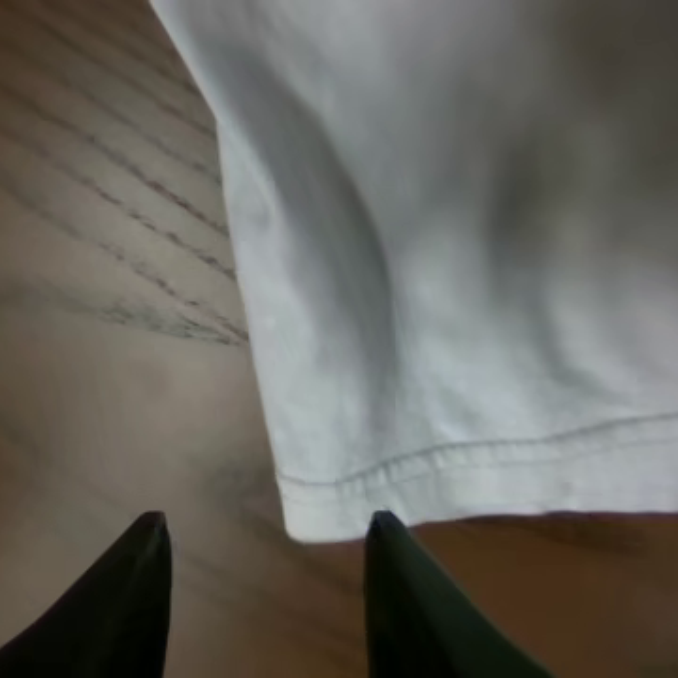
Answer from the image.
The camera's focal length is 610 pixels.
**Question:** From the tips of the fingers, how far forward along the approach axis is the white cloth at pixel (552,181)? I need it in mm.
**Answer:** 50 mm

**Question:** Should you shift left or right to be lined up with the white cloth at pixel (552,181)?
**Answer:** Right

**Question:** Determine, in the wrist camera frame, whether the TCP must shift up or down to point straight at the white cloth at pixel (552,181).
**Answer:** Up

